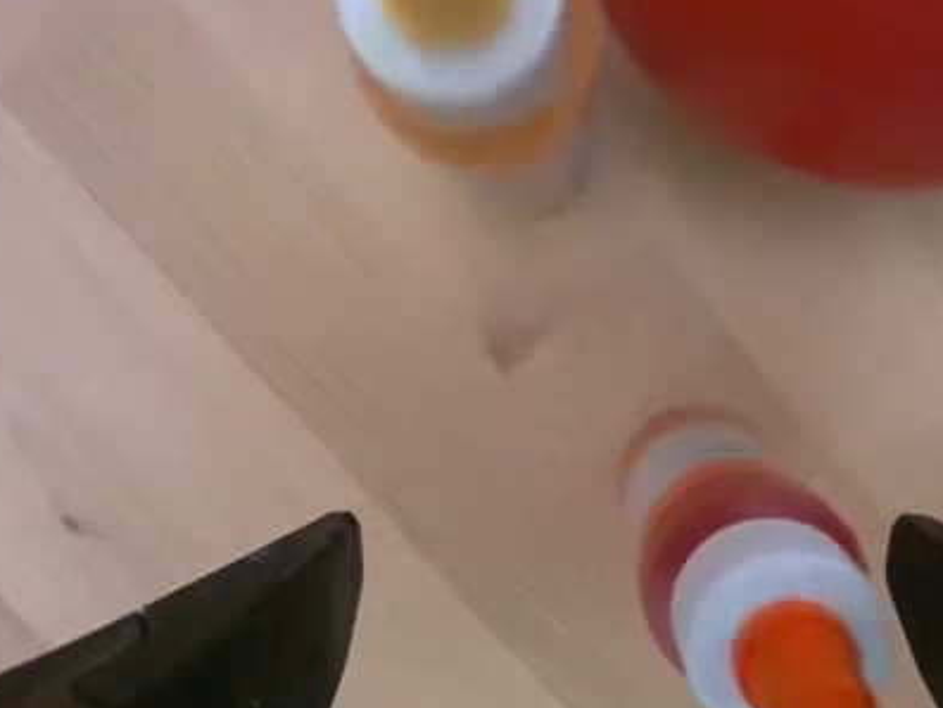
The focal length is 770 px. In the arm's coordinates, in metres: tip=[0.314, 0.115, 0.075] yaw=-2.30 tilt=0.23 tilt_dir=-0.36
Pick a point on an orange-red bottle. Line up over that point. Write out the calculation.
Orange-red bottle: at (763, 597)
Spot straight below the gripper: (640, 466)
Error right in the picture: about 0.015 m
Error up in the picture: about -0.002 m
Picture right, in the arm's axes = (cos(yaw), sin(yaw)) = (cos(-2.30), sin(-2.30)) = (-0.666, -0.746)
Picture up, in the arm's axes = (-sin(yaw), cos(yaw)) = (0.746, -0.666)
Move = error right * picture right + error up * picture up = 0.015 * (-0.666, -0.746) + (-0.002) * (0.746, -0.666) = (-0.011, -0.010) m
Target = tip + move = (0.314, 0.115) + (-0.011, -0.010) = (0.303, 0.105) m
Length of the move = sqrt((-0.011)^2 + (-0.010)^2) = 0.015 m
Lined up before moving (within 0.02 m)? 0.015 < 0.02, so yes
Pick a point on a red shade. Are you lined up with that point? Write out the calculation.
Red shade: at (906, 77)
Spot straight below the gripper: (640, 466)
Error right in the picture: about 0.038 m
Error up in the picture: about 0.069 m
Picture right, in the arm's axes = (cos(yaw), sin(yaw)) = (cos(-2.30), sin(-2.30)) = (-0.666, -0.746)
Picture up, in the arm's axes = (-sin(yaw), cos(yaw)) = (0.746, -0.666)
Move = error right * picture right + error up * picture up = 0.038 * (-0.666, -0.746) + 0.069 * (0.746, -0.666) = (0.026, -0.074) m
Target = tip + move = (0.314, 0.115) + (0.026, -0.074) = (0.340, 0.041) m
Length of the move = sqrt(0.026^2 + (-0.074)^2) = 0.078 m
Lined up (within 0.02 m)? 0.078 >= 0.02, so no
